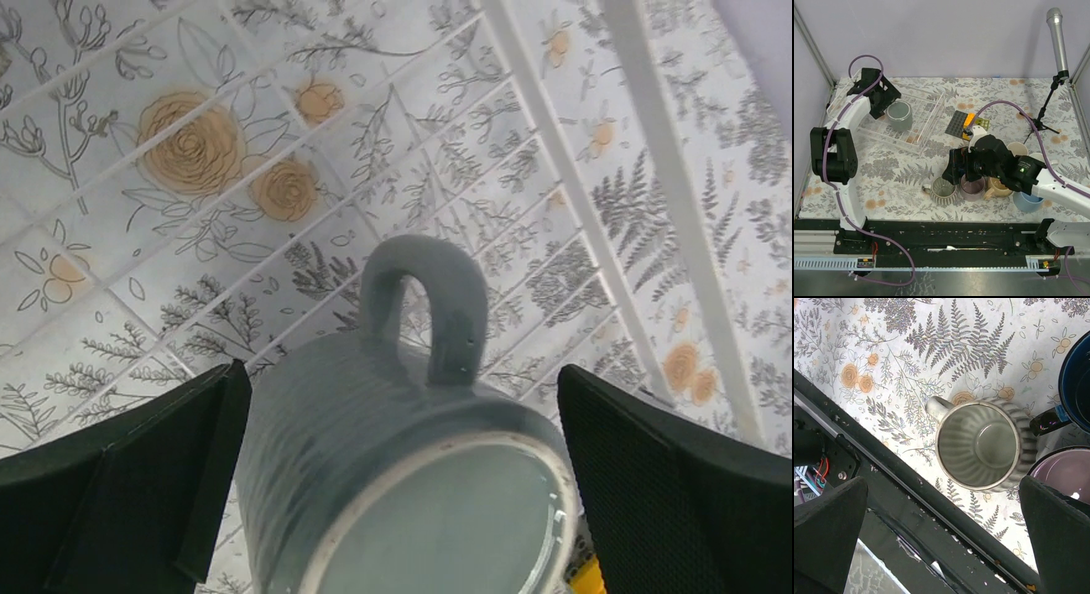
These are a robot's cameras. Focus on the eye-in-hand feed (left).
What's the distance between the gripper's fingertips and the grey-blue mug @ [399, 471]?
The gap is 0.030 m.

